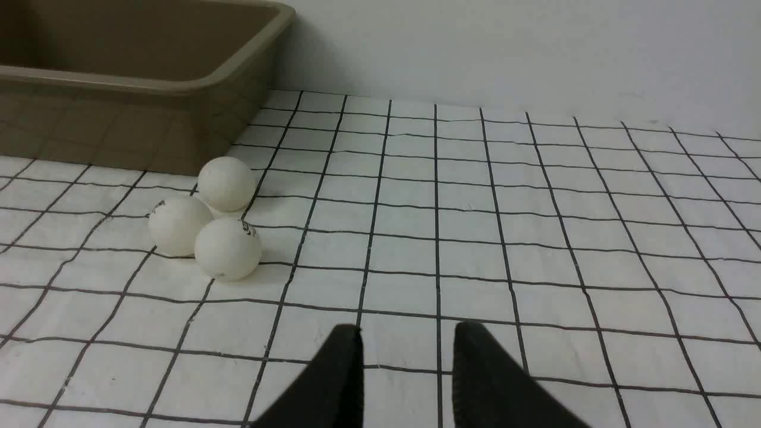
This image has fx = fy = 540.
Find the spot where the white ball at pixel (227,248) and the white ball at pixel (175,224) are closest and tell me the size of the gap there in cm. 1.6 cm
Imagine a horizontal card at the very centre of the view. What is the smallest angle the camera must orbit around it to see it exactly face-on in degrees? 54°
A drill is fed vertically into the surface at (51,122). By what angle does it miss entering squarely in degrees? 76°
